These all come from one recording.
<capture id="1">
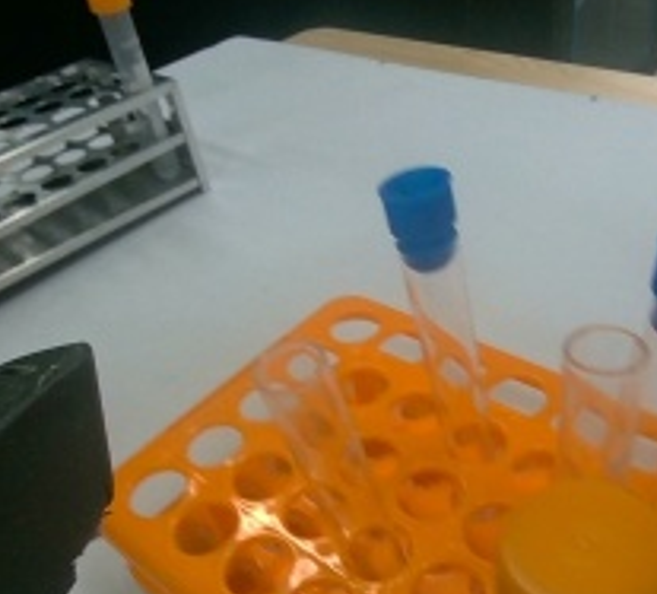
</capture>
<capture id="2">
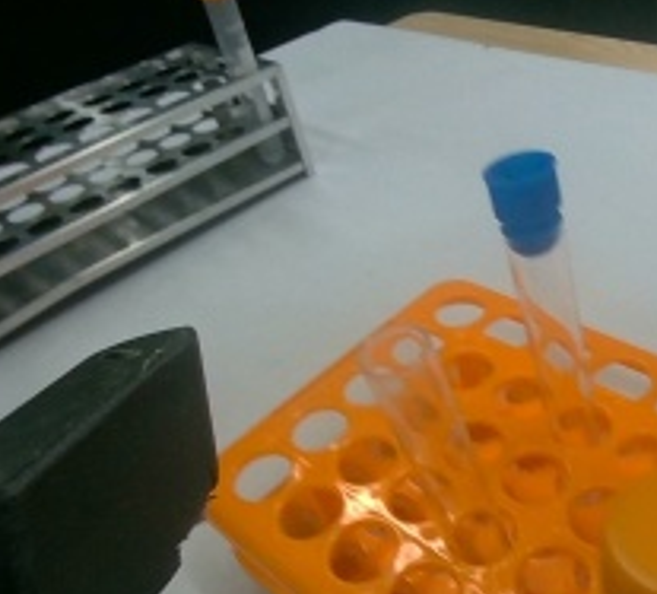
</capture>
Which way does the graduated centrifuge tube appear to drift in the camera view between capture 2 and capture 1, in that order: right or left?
Left
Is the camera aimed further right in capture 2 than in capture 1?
No
